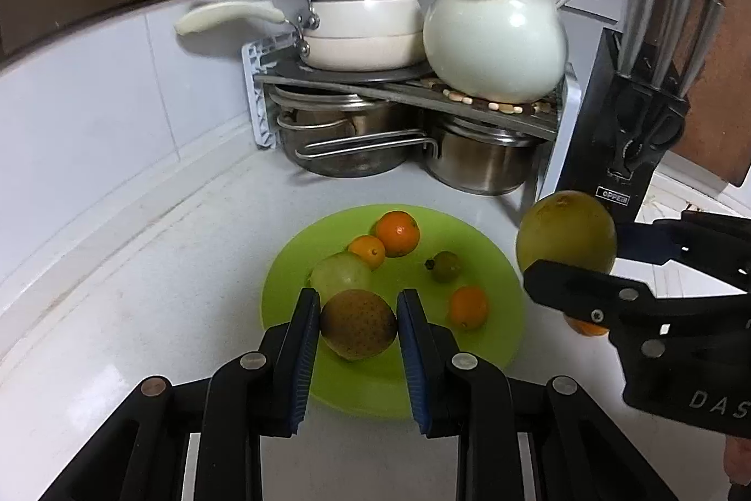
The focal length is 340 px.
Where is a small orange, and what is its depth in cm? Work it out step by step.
Pixel: (396, 229)
Opposite edges: (386, 213), (409, 253)
Span in pixels = √((409 − 386)² + (253 − 213)²) = 46 px
Actual span ≈ 4.2 cm
Distance from the camera = focal length × actual span ÷ span in pixels = 340 × 4.2 ÷ 46 = 31.0 cm
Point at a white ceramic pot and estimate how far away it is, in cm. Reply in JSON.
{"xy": [494, 36], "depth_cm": 24.8}
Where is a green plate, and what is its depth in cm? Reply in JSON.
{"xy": [369, 386], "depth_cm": 21.4}
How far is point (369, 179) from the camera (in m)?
0.435
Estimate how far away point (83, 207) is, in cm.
29.1
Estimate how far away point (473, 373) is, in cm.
7.3
